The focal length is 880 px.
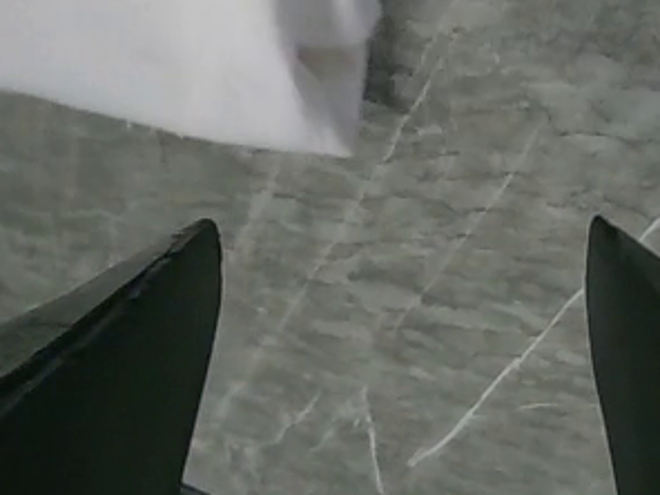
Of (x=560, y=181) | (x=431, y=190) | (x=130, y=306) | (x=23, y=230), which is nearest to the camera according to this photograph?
(x=130, y=306)

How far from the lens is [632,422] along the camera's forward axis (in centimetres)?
11.4

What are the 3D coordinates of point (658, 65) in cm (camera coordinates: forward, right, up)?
(20.4, 8.0, 4.4)

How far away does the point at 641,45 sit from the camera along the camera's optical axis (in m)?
0.20

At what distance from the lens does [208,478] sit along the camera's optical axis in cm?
48.2

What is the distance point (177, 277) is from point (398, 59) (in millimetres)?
130

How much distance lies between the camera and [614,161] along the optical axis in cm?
23.0

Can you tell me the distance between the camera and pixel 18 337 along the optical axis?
0.329ft

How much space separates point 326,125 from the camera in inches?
8.79

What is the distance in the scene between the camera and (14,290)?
43.7 cm

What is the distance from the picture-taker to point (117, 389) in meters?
0.11

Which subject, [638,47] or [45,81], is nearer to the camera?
[638,47]

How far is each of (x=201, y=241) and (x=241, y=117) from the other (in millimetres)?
93

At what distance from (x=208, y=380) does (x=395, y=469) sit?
0.09 meters

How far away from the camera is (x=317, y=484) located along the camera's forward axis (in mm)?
433

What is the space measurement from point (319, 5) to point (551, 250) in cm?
10.8

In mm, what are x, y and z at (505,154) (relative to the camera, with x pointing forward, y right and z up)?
(245, 50, 26)

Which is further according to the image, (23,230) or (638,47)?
(23,230)

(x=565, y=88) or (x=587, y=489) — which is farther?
(x=587, y=489)

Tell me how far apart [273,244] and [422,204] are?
70mm

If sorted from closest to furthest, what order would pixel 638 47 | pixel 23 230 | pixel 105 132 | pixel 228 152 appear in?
1. pixel 638 47
2. pixel 228 152
3. pixel 105 132
4. pixel 23 230

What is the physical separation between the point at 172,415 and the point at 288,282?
0.20m

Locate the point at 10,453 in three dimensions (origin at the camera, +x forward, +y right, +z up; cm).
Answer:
(8.3, -2.8, -1.8)
